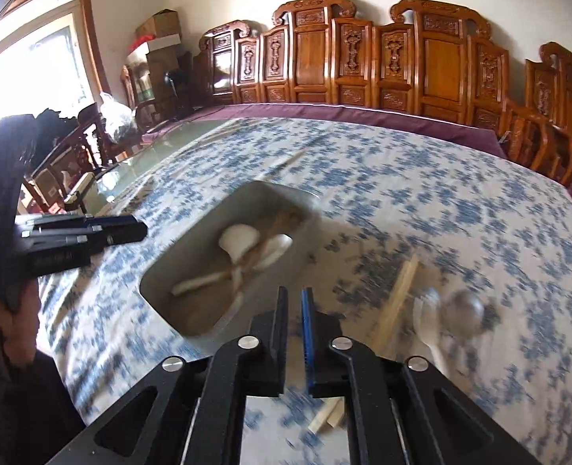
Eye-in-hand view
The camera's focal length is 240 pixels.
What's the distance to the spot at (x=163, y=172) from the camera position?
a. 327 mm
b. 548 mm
b. 548 mm
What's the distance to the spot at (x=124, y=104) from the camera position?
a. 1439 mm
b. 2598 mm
a. 1439 mm
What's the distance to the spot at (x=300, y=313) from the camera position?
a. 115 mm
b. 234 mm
b. 234 mm
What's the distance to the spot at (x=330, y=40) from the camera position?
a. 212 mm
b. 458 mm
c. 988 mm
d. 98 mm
c. 988 mm
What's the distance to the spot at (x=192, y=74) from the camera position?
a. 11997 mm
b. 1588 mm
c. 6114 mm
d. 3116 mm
b. 1588 mm
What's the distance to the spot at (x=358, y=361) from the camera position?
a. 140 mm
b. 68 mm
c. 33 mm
b. 68 mm
